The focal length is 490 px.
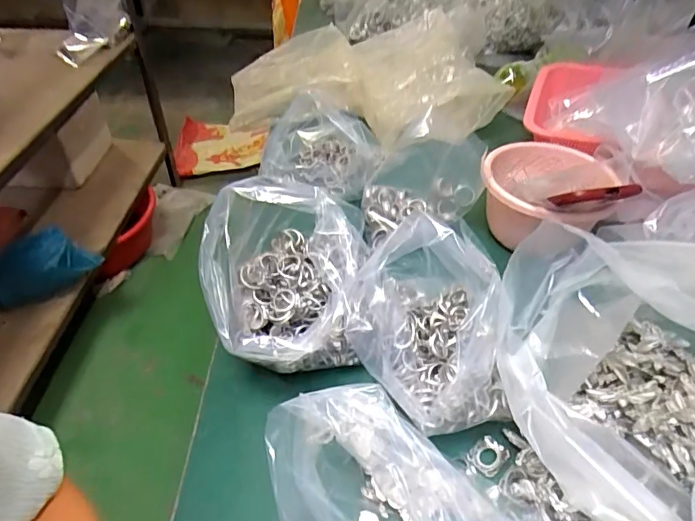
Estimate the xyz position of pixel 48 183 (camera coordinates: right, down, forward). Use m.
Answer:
(-0.910, -0.233, 1.460)

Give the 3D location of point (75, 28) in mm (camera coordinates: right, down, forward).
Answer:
(-715, -612, 1265)

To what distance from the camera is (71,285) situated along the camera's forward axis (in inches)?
46.91

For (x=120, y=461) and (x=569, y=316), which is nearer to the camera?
(x=569, y=316)

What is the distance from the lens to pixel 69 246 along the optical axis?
3.868ft

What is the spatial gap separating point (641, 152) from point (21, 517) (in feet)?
2.102

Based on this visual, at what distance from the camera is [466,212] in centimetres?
59.7

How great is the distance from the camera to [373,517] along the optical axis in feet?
1.211

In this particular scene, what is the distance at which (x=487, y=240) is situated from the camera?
24.61 inches

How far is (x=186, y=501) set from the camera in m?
0.364

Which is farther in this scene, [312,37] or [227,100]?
[227,100]

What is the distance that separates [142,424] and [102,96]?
1.281 metres

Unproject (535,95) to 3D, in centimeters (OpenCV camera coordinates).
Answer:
(28.0, -24.6, 74.9)

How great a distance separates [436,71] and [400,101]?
0.235 ft

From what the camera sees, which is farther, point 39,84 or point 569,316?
point 39,84

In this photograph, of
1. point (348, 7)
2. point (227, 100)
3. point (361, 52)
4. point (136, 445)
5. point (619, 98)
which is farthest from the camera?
point (227, 100)

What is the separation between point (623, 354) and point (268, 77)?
71.7 cm

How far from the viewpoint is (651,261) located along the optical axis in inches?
13.24

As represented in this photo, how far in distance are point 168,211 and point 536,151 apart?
131.9cm

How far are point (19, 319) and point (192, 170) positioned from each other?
81.5cm

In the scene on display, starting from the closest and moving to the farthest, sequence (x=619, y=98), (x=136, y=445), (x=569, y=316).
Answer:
(x=569, y=316)
(x=619, y=98)
(x=136, y=445)

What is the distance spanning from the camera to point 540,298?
379 millimetres

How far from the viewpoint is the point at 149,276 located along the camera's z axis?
1.467 m
